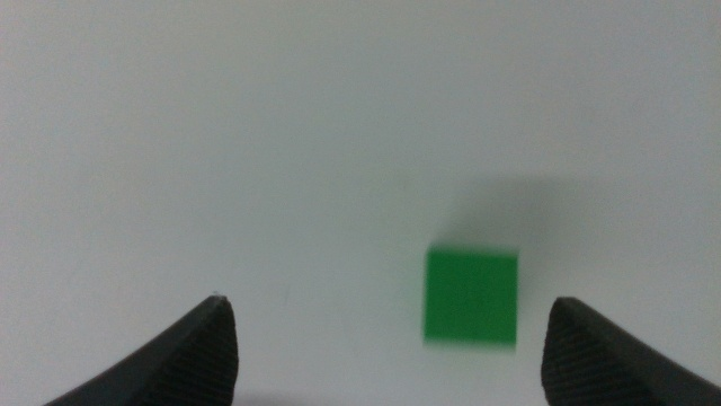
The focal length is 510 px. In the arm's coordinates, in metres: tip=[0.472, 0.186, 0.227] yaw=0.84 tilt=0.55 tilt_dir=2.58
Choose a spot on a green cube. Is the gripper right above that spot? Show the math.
Green cube: at (471, 296)
Spot straight below the gripper: (405, 314)
Offset right in the picture: about 0.037 m
Offset up in the picture: about 0.011 m
Picture right, in the arm's axes = (cos(yaw), sin(yaw)) = (cos(0.84), sin(0.84)) = (0.667, 0.745)
Picture up, in the arm's axes = (-sin(yaw), cos(yaw)) = (-0.745, 0.667)
Move = offset right * picture right + offset up * picture up = 0.037 * (0.667, 0.745) + 0.011 * (-0.745, 0.667) = (0.016, 0.035) m
New position = tip + move = (0.472, 0.186) + (0.016, 0.035) = (0.488, 0.221) m
Length of the move = sqrt(0.016^2 + 0.035^2) = 0.038 m
Lined up (within 0.02 m)? 0.038 >= 0.02, so no
